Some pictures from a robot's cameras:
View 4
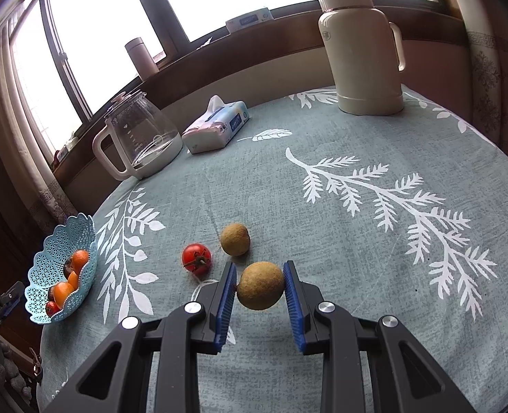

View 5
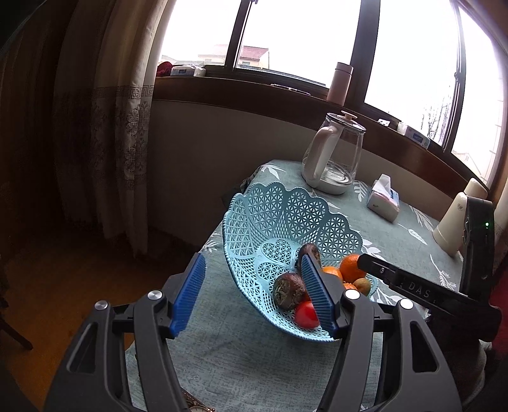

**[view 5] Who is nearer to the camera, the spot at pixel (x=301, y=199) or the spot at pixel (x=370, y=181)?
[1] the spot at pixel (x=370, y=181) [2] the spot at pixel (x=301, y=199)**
2

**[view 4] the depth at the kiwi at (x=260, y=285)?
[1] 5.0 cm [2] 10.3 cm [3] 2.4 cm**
2

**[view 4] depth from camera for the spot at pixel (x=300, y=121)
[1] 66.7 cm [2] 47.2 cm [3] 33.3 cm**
3

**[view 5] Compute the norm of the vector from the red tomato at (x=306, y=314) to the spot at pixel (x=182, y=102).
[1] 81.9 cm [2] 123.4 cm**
1

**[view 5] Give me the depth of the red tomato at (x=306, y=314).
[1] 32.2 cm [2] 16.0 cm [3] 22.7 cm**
2

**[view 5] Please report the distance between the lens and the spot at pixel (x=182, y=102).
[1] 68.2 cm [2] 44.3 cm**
1

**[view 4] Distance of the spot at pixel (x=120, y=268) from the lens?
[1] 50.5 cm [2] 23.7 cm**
2

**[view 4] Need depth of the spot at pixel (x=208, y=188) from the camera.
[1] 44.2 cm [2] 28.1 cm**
2

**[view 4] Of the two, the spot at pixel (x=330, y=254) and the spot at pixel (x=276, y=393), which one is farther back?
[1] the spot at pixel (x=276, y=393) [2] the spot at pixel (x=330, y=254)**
2

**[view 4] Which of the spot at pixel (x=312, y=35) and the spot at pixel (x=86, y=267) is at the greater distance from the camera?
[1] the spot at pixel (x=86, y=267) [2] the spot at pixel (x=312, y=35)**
2

